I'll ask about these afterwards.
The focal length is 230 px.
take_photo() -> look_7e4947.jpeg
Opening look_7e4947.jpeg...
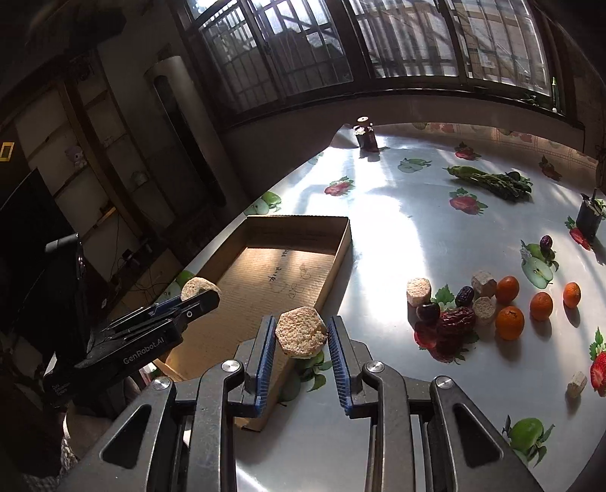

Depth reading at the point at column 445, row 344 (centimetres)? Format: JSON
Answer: {"estimate_cm": 19.1}
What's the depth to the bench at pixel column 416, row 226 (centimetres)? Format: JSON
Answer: {"estimate_cm": 32.3}
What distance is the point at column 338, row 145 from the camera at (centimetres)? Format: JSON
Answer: {"estimate_cm": 65.8}
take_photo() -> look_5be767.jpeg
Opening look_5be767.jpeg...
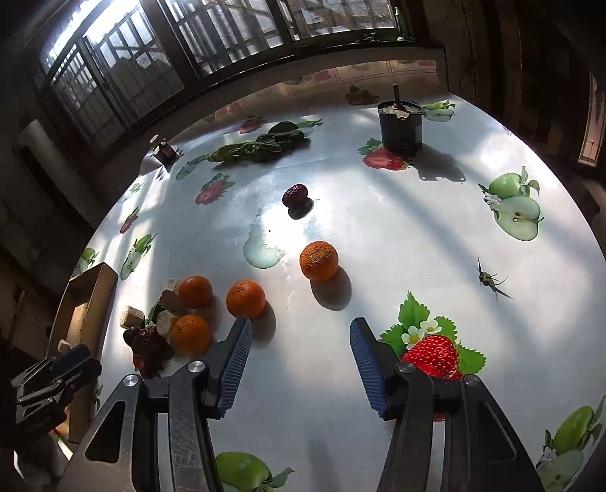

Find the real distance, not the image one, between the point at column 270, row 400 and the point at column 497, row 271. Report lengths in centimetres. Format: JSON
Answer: {"estimate_cm": 20.6}
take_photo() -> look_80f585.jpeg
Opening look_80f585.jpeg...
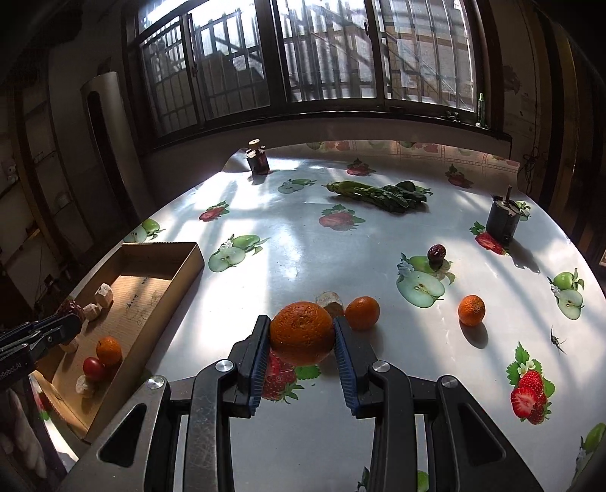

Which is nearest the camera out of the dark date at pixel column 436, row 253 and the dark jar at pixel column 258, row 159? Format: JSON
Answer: {"estimate": "dark date"}
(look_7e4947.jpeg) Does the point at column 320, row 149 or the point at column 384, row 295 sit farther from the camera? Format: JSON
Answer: {"estimate": "point at column 320, row 149"}
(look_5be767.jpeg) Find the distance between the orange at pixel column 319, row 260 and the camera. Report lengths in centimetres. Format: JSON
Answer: {"estimate_cm": 17.3}
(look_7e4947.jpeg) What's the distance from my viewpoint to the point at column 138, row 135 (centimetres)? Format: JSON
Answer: {"estimate_cm": 134.7}
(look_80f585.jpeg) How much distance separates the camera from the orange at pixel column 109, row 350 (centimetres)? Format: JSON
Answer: {"estimate_cm": 18.2}
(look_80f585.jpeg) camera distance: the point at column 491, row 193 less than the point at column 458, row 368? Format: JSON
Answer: {"estimate": false}
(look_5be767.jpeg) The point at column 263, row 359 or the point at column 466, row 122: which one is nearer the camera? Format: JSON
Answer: {"estimate": "point at column 263, row 359"}
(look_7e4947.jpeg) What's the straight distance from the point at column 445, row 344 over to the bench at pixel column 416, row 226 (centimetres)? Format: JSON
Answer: {"estimate_cm": 19.3}
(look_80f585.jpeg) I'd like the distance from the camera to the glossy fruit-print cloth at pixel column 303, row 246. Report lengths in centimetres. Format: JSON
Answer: {"estimate_cm": 32.8}
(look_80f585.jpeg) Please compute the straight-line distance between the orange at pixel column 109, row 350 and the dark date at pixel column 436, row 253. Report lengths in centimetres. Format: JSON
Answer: {"estimate_cm": 41.2}
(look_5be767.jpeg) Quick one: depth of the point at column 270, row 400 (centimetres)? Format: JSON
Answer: {"estimate_cm": 14.6}
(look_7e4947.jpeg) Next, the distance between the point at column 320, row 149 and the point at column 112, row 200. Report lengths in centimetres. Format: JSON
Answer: {"estimate_cm": 171.3}
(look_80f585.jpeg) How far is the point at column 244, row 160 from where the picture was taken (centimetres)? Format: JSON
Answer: {"estimate_cm": 68.5}
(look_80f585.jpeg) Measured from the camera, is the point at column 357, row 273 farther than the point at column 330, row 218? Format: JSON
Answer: {"estimate": false}
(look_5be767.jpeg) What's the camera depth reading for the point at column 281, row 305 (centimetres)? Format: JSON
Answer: {"estimate_cm": 18.9}
